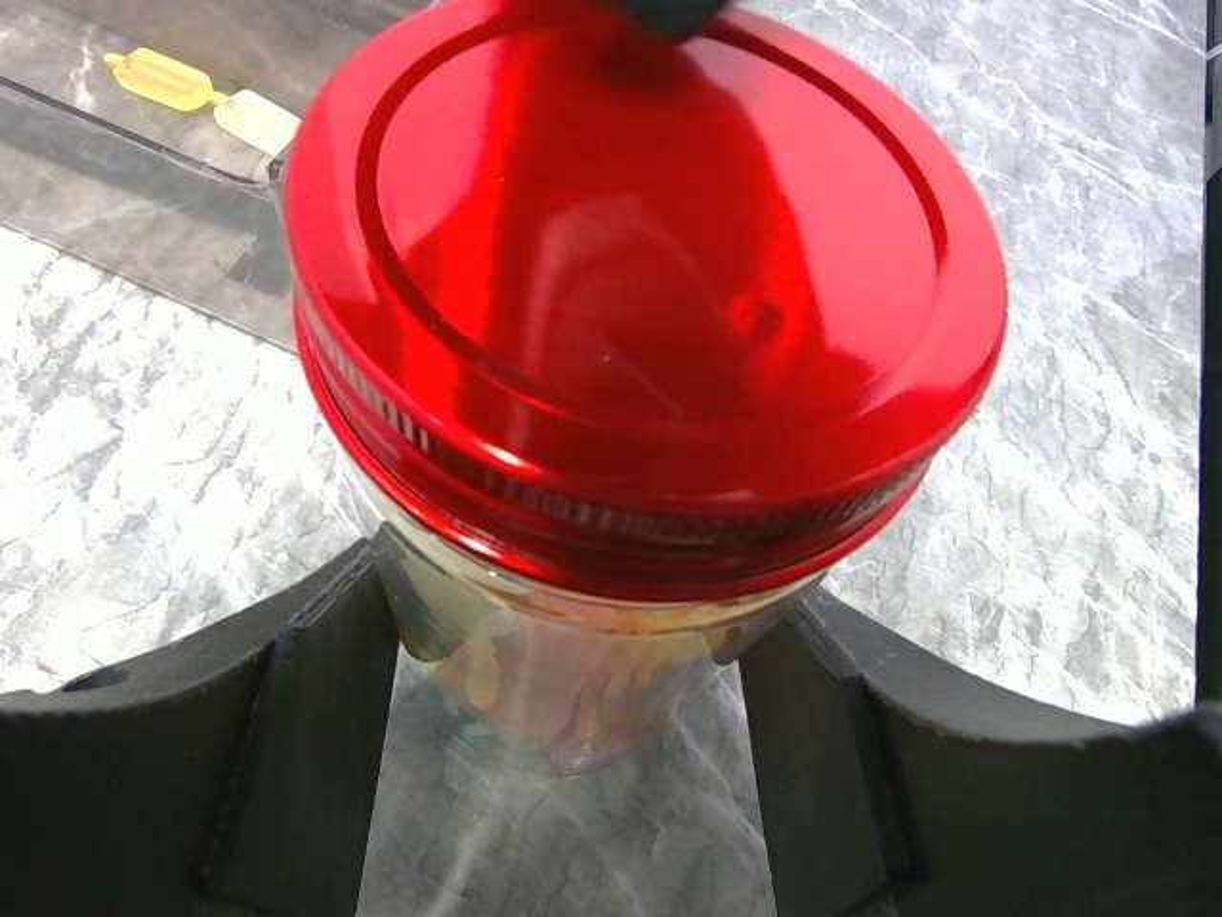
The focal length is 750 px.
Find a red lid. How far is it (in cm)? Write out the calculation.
Location: (652, 306)
Opposite edges: (298, 278), (1002, 327)
Size in pixels = sqrt((1002 - 298)**2 + (327 - 278)**2) = 706 px
True size ~ 5.7 cm
Depth = focal length * true size / size in pixels = 750 * 5.7 / 706 = 6.1 cm
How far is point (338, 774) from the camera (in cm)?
10.5
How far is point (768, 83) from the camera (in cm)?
7.4
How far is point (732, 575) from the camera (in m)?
0.062
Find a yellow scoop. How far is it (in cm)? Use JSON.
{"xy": [149, 75], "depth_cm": 23.6}
